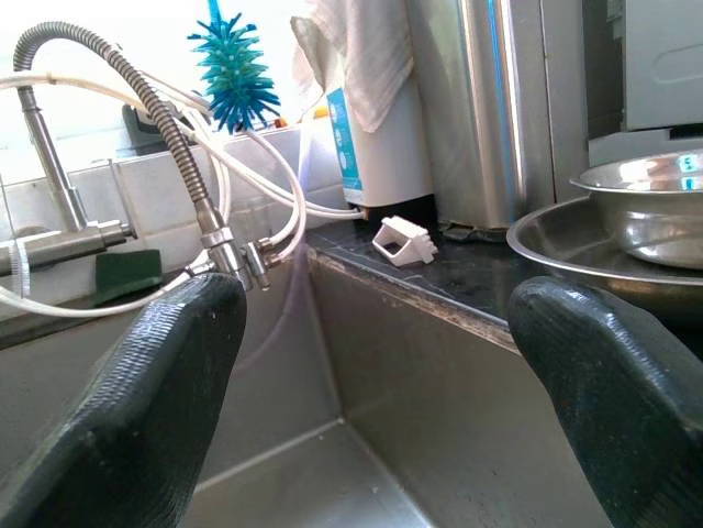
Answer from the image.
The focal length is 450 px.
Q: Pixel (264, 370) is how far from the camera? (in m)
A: About 0.478 metres.
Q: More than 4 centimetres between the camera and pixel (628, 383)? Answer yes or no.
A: Yes
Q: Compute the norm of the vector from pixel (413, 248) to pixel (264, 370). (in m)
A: Around 0.244 metres, point to point.
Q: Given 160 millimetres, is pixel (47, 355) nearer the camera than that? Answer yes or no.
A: No
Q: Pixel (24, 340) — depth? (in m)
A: I'd say 0.383 metres.
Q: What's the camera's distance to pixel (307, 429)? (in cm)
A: It's roughly 51.0 centimetres from the lens.
